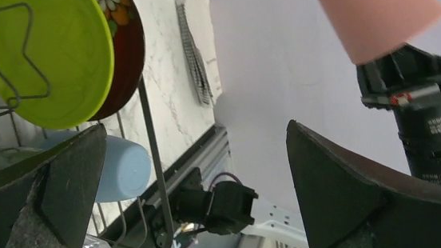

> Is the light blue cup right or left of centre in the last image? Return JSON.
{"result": "left"}
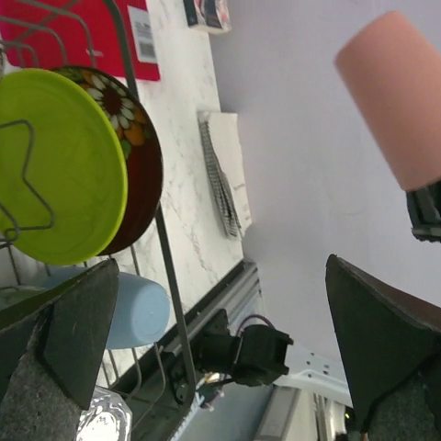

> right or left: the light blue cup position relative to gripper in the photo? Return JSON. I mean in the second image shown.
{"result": "left"}
